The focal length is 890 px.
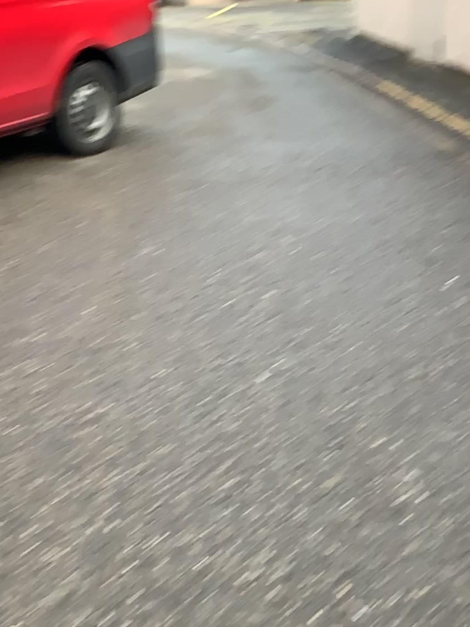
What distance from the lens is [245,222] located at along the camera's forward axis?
4787mm

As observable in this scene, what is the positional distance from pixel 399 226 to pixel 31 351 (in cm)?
224

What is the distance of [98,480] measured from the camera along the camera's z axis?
8.02 feet

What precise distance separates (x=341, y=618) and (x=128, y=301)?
6.74 ft

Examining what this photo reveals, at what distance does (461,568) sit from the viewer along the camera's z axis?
206cm

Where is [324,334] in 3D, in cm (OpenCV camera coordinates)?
(34, 8, 335)

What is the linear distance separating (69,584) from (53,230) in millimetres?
2924

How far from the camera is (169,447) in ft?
8.53

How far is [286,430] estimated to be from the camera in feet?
8.79

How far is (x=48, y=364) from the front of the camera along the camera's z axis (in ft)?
10.3

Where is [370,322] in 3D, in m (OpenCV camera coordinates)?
(0.53, 0.03, 3.46)

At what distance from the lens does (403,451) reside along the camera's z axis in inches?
100

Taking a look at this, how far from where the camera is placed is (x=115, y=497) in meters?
2.37

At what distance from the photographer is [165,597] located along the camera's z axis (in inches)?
78.5

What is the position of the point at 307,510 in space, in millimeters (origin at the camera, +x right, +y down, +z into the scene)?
(187, 505, 2289)
